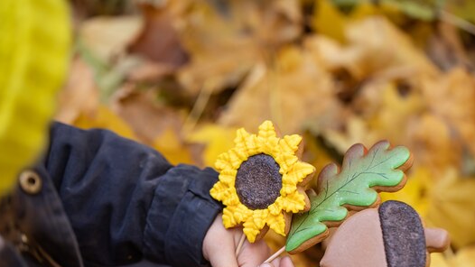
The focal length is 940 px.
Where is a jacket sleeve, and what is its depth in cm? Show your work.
Position in the image: (130, 198)
Opposite edges: (49, 151), (209, 265)
Size in the image = sqrt((209 - 49)^2 + (265 - 151)^2) = 196 px
Physical size: about 13.4 cm
Distance from the camera = focal length * physical size / size in the image = 940 * 13.4 / 196 = 64.3 cm
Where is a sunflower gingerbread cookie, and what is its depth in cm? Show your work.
Position in the image: (262, 181)
Opposite edges: (248, 241), (274, 127)
Size in the image = sqrt((274 - 248)^2 + (241 - 127)^2) = 117 px
Physical size: about 7.4 cm
Distance from the camera = focal length * physical size / size in the image = 940 * 7.4 / 117 = 59.5 cm
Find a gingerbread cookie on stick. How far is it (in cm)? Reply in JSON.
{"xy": [374, 253], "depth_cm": 55.5}
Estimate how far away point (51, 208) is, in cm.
57.4
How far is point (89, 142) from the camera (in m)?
0.652
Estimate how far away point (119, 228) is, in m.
0.647
